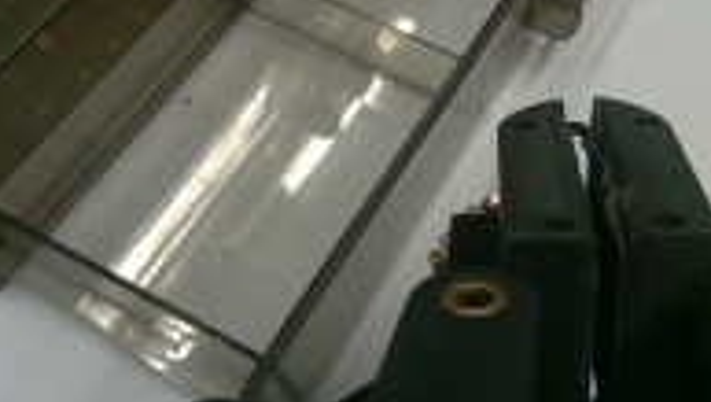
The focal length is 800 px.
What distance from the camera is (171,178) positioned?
17.9 cm

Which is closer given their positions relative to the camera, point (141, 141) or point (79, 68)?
point (79, 68)

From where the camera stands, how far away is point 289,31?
7.64 inches

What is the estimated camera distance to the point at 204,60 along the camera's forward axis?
192mm

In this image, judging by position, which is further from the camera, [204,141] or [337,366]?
[204,141]

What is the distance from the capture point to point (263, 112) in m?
0.184

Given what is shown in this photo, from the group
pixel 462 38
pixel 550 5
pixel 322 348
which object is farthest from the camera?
pixel 462 38

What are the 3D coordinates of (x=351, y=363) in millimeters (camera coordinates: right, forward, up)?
(0, 156, -30)

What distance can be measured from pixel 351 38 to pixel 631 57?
6.7 cm

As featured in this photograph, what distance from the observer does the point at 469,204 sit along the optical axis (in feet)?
0.552

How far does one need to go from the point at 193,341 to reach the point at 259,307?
0.078 feet

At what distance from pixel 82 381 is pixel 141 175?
44 mm

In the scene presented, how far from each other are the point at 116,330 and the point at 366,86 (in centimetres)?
7.2

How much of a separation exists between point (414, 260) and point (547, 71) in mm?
55

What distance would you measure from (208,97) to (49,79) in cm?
3.7

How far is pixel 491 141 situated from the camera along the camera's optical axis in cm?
17.4

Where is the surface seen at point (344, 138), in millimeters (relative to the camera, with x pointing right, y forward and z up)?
(-2, 179, 14)

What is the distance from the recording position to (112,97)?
176 millimetres

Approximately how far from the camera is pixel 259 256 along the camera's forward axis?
0.169 meters

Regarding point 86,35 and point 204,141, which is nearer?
point 86,35

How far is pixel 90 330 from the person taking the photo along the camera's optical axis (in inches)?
6.54

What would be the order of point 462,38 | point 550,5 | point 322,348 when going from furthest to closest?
point 462,38, point 550,5, point 322,348

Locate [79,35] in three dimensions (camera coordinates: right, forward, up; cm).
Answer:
(-5.1, 16.1, 3.2)
